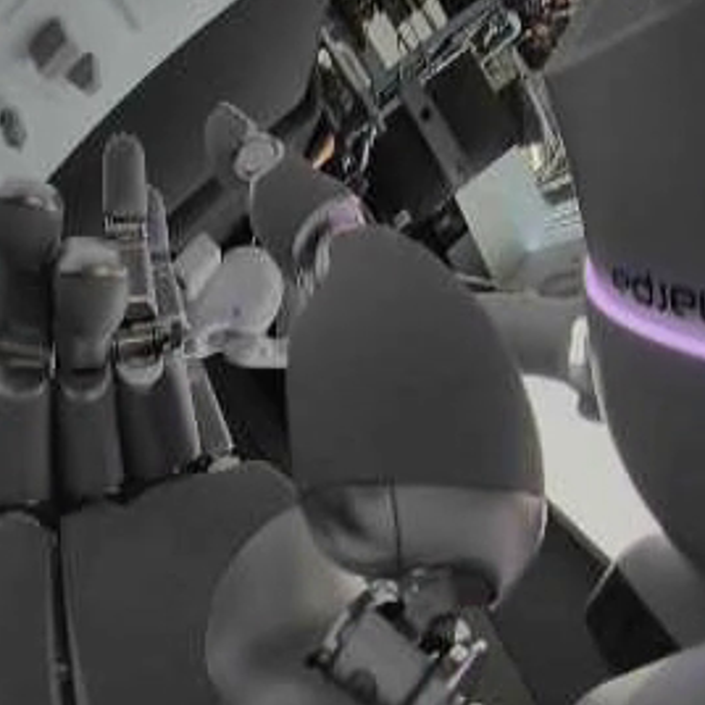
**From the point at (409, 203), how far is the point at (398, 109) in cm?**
The estimated distance from the point at (398, 109) to the point at (409, 203) is 27.3 centimeters.

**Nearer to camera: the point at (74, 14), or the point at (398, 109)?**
In this photo, of the point at (74, 14) and the point at (398, 109), the one closer to the camera is the point at (74, 14).

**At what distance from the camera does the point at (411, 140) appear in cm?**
In this image, the depth of the point at (411, 140) is roughly 116.7 centimeters.

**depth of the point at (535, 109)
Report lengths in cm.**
The z-distance from the camera to the point at (535, 109) is 305.7 centimeters.

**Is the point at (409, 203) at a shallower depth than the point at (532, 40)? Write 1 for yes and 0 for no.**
1

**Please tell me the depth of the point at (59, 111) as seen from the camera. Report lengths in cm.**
The camera depth at the point at (59, 111) is 15.2 centimeters.

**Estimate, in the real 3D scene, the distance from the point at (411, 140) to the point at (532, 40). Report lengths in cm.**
The distance from the point at (411, 140) to the point at (532, 40) is 179.1 centimeters.

